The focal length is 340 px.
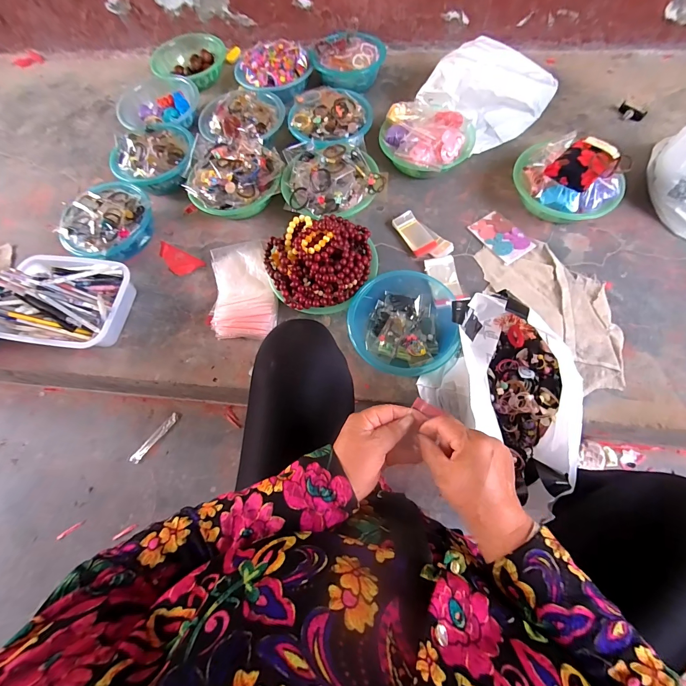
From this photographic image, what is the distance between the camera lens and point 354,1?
40.34 inches

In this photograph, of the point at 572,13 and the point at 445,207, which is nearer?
the point at 445,207

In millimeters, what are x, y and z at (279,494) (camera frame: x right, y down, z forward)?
(-61, 146, 322)

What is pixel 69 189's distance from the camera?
3.124ft

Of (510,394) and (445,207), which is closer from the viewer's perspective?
(510,394)

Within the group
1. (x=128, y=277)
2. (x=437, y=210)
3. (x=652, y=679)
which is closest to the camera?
(x=652, y=679)

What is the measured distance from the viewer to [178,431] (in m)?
0.887

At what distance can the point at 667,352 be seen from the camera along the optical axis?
2.294ft

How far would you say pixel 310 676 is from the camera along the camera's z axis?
179 millimetres

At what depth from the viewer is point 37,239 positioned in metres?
0.924

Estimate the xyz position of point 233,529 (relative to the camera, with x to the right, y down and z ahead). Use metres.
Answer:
(-0.100, 0.169, 0.304)

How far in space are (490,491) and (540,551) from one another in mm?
56

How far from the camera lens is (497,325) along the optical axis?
61.3 cm

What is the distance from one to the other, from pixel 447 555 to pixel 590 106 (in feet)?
4.184

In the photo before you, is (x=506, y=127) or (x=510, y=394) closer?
(x=510, y=394)

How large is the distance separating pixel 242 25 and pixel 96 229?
0.882m

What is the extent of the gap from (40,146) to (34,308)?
0.663 metres

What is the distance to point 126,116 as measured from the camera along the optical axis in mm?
969

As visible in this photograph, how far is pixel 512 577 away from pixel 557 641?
0.146 feet

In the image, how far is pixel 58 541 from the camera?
0.808 m

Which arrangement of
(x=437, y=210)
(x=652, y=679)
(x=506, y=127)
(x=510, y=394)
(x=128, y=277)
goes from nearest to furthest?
(x=652, y=679)
(x=510, y=394)
(x=128, y=277)
(x=437, y=210)
(x=506, y=127)

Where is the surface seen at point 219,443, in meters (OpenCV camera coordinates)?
(-0.321, 0.261, 0.869)

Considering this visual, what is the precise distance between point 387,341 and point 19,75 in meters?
1.590
